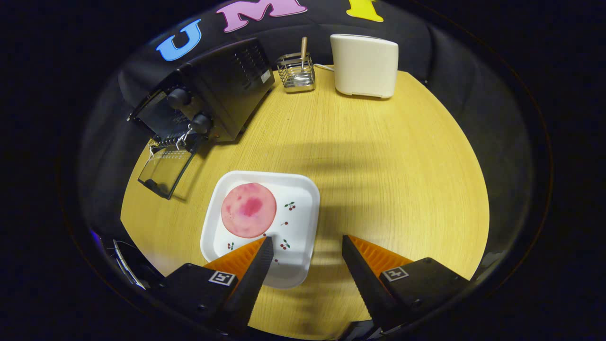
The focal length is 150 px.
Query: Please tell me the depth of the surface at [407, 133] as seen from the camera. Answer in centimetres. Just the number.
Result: 20.6
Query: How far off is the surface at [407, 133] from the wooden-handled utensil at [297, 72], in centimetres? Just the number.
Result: 29.0
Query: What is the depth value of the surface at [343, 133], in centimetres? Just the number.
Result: 22.8
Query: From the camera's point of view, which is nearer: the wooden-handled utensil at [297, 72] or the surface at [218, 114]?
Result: surface at [218, 114]
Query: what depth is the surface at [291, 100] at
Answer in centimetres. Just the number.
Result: 30.3
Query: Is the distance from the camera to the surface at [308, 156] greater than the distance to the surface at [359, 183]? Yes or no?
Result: yes
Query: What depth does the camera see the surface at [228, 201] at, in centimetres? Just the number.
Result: 20.8
